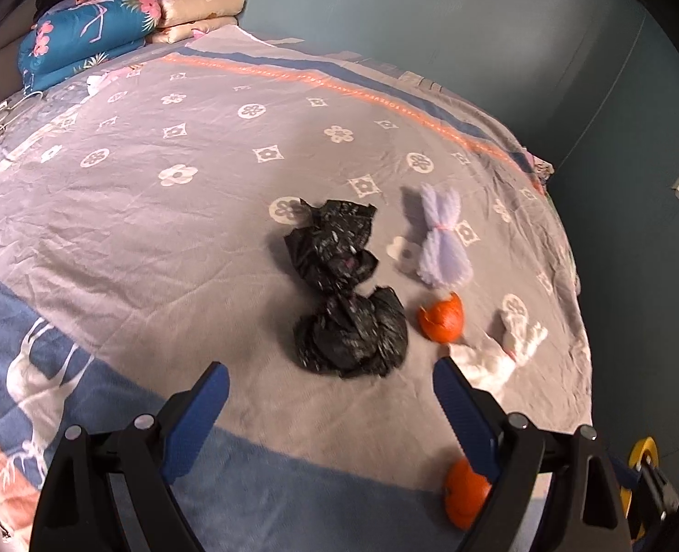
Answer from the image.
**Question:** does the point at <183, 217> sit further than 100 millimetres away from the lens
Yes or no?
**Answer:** Yes

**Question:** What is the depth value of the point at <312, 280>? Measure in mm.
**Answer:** Approx. 222 millimetres

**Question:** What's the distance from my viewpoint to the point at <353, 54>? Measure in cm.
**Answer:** Approx. 109.3 centimetres

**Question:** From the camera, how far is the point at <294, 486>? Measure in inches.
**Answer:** Approx. 5.6 inches

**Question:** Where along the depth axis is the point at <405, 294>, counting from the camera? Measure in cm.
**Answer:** Approx. 26.6 centimetres

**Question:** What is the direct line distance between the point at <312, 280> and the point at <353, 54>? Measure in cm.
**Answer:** Approx. 141.9 centimetres

